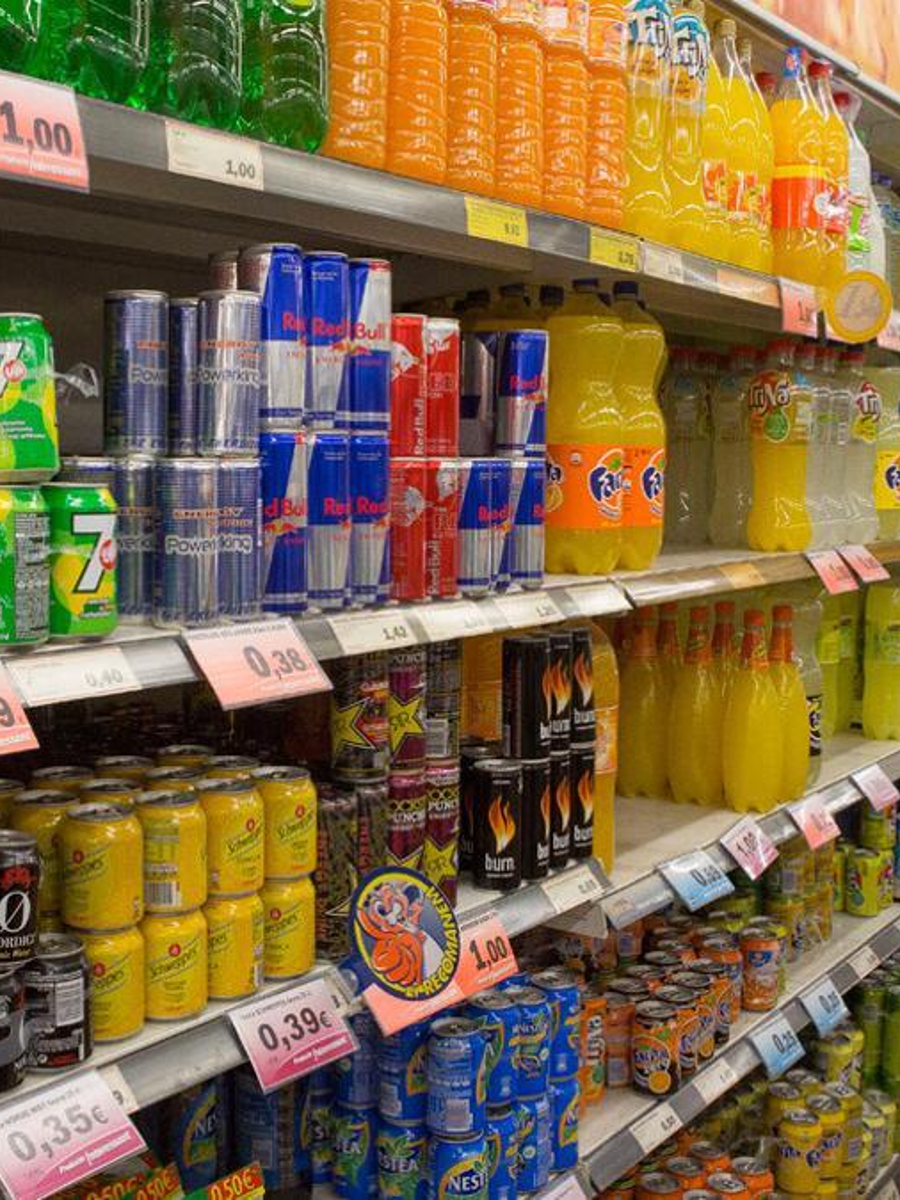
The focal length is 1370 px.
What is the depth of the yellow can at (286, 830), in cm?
163.8
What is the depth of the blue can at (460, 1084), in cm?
188.6
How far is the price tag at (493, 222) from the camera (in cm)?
176.7
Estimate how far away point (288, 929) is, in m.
1.648
